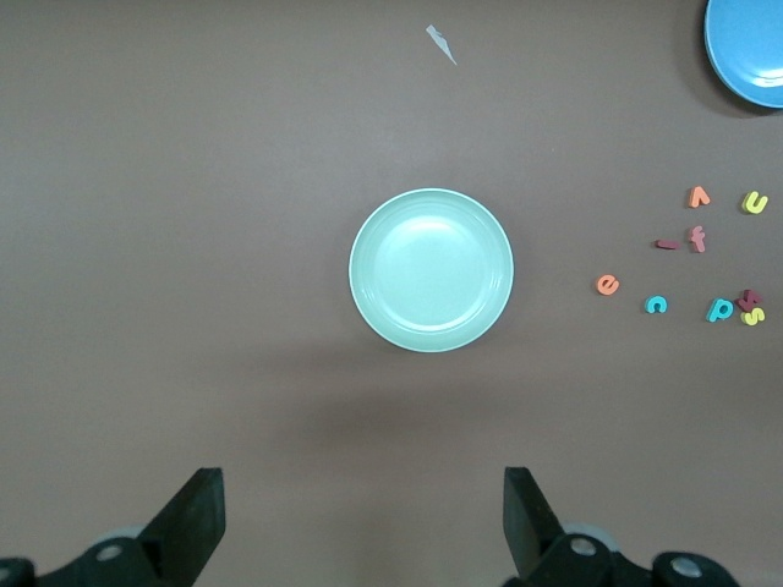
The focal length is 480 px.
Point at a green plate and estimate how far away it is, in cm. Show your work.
Location: (431, 270)
Endpoints: (349, 270), (513, 270)
Apparent size = 513 - 349 = 164 px
True size ≈ 19.7 cm
Distance from the camera = focal length · true size / apparent size = 480 · 19.7 / 164 = 57.7 cm
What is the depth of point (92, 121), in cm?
56.2
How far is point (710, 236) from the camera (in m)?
0.595
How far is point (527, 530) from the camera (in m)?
0.122
